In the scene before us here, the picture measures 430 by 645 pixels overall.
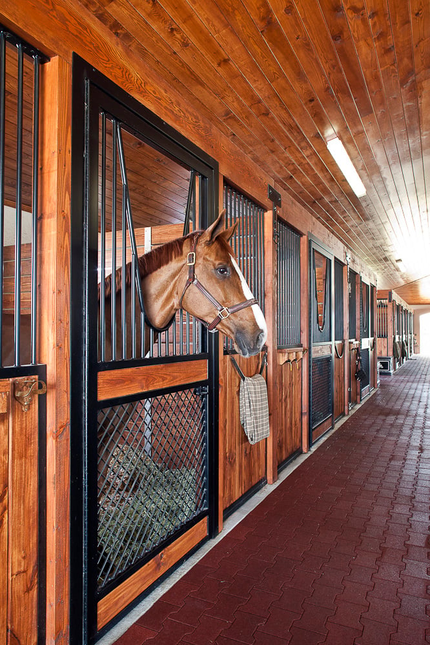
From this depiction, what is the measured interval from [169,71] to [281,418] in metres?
2.69

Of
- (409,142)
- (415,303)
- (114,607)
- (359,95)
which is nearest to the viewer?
(114,607)

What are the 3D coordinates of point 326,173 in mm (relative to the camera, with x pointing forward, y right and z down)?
(3986, 1094, -1462)

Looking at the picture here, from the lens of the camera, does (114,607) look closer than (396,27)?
Yes

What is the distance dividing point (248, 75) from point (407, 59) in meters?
0.90

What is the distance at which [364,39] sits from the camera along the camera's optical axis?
211 centimetres

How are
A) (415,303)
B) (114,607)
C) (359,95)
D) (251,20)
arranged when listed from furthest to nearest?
(415,303)
(359,95)
(251,20)
(114,607)

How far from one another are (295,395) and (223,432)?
1.59 m

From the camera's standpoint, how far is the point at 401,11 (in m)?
1.94

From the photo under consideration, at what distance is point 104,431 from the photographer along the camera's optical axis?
1601 millimetres

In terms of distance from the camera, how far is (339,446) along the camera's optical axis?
4211mm

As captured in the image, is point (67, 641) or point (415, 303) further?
point (415, 303)

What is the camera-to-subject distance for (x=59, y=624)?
1.29 metres

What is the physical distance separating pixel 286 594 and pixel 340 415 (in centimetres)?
412

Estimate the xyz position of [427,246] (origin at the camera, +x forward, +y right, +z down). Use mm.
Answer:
(8172, 4273, -1541)

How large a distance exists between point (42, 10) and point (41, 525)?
63.4 inches

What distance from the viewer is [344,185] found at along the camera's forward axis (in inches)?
170

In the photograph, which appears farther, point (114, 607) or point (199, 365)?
point (199, 365)

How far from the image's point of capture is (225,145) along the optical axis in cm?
249

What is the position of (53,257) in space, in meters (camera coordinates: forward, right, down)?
(1.31, -0.52, -0.21)

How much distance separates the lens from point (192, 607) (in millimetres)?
1681

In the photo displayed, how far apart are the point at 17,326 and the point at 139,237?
2288mm

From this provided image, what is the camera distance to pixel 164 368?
188cm
